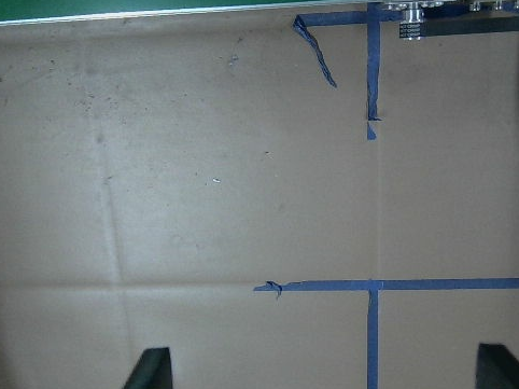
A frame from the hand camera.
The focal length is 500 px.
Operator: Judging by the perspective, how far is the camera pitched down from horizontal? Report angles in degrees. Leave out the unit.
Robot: 72
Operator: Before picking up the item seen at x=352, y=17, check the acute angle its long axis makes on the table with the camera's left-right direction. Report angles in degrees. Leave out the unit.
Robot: 4
